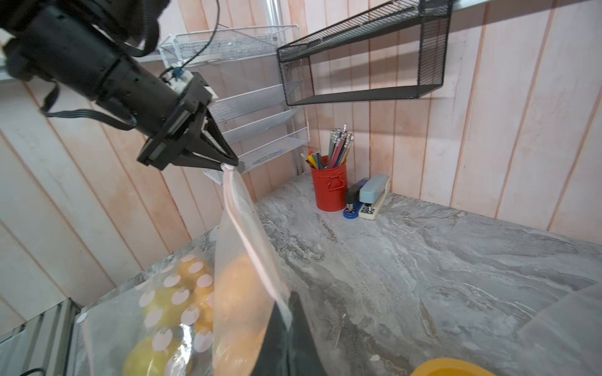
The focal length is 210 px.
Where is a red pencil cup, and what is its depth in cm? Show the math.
Location: (329, 179)
Opposite edges: (328, 168), (335, 211)
Apparent size = √((335 − 328)² + (211 − 168)²) = 44 px
Actual size ≈ 11.5 cm
Depth = focal length × actual size / apparent size = 210 × 11.5 / 44 = 54.9 cm
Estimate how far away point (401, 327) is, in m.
0.297
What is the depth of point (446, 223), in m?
0.446
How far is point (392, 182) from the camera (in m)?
0.593
